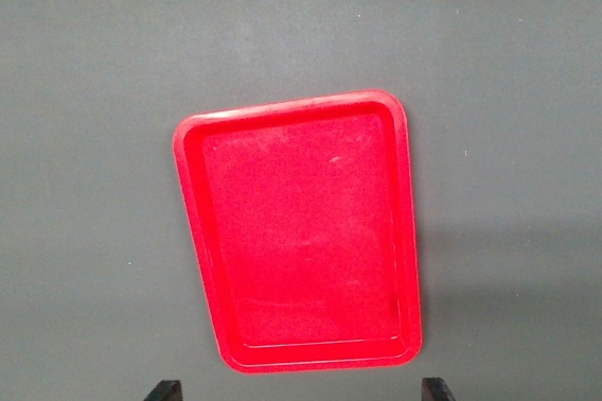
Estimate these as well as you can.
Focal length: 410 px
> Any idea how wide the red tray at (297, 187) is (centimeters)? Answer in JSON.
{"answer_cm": 26.5}
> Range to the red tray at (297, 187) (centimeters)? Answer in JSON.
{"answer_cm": 49.5}
